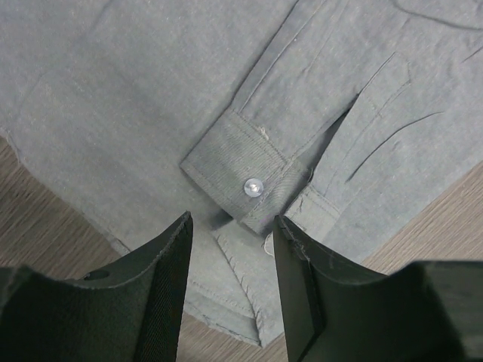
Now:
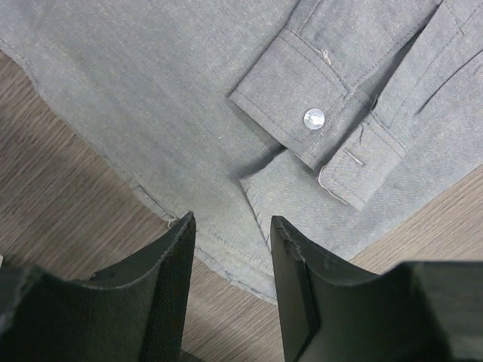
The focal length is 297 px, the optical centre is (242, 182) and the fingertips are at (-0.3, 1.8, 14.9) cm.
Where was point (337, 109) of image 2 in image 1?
[276, 179]
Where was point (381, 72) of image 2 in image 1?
[315, 146]
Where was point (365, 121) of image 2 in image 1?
[304, 193]
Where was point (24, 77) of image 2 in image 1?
[9, 147]
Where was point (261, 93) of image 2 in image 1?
[206, 163]
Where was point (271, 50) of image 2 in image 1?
[216, 126]
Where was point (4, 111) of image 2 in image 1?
[1, 170]
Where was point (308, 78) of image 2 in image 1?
[247, 150]
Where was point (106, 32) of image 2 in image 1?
[83, 106]
